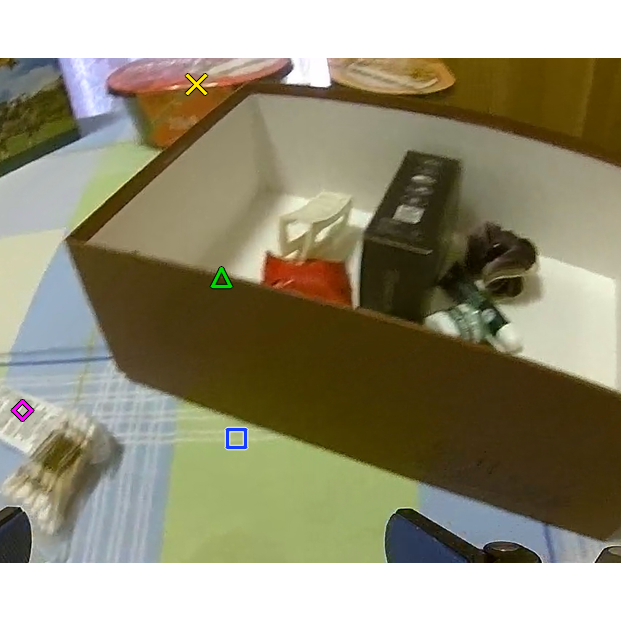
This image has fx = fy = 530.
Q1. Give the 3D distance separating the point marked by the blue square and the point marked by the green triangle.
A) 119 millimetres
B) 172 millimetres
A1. A

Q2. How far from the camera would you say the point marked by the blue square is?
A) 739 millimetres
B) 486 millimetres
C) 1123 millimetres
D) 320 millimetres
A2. D

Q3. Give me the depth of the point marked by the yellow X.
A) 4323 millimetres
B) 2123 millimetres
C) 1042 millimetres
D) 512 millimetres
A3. D

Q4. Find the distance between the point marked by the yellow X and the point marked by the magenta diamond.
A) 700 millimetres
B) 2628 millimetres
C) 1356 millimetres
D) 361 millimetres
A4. D

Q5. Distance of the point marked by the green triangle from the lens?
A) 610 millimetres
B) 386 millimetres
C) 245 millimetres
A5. C

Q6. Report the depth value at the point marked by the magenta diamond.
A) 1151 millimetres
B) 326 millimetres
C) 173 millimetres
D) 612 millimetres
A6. B

